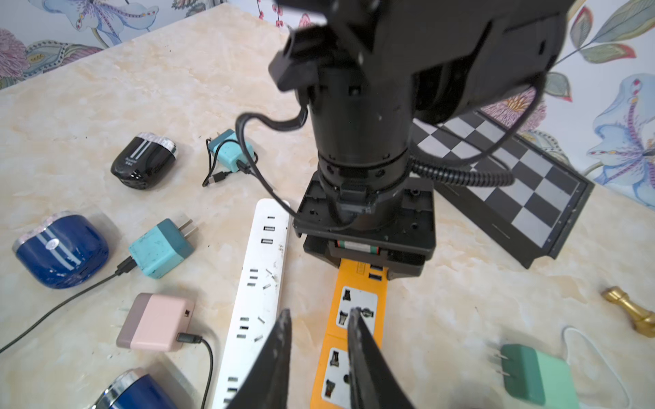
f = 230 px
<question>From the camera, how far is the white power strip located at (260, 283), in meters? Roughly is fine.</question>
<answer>0.23 meters</answer>
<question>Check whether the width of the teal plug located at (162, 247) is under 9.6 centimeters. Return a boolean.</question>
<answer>true</answer>
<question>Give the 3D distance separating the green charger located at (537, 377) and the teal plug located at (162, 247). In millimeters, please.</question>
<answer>375 millimeters</answer>
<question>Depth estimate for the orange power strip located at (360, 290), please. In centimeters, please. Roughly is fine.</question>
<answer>22 centimeters</answer>
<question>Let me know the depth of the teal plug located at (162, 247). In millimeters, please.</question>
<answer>234 millimeters</answer>
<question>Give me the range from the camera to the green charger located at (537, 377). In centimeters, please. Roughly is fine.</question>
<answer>21 centimeters</answer>
